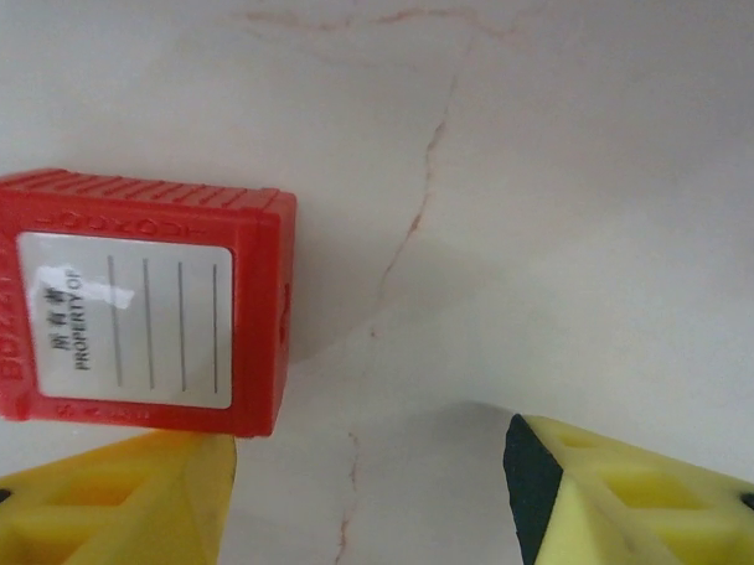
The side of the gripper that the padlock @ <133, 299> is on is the left.
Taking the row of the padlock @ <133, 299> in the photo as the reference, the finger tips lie below it.
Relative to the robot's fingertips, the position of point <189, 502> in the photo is lower.
